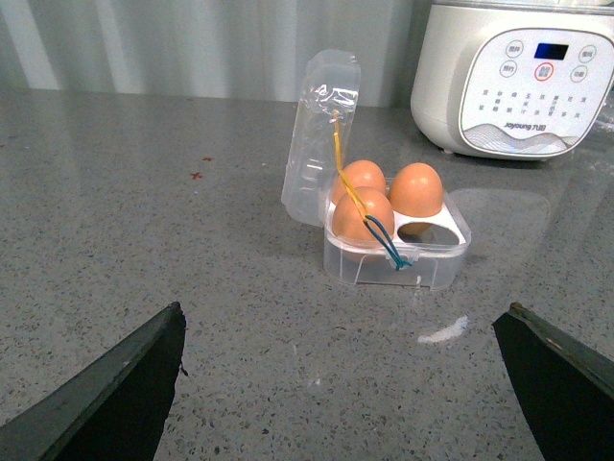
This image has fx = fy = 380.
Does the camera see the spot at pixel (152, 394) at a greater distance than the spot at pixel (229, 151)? No
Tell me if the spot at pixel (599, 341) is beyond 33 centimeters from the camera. No
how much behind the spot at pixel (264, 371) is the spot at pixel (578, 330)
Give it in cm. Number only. 3.6
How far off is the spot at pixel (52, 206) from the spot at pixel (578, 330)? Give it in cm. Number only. 41.5
